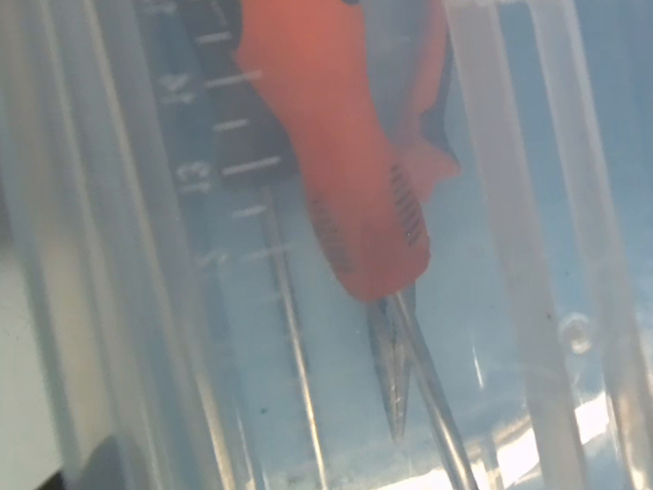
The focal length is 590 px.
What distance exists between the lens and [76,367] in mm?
198

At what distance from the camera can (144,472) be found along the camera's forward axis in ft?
0.585

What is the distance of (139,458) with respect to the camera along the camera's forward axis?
0.189 m

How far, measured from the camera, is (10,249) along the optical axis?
0.198 meters

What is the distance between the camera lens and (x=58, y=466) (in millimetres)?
207
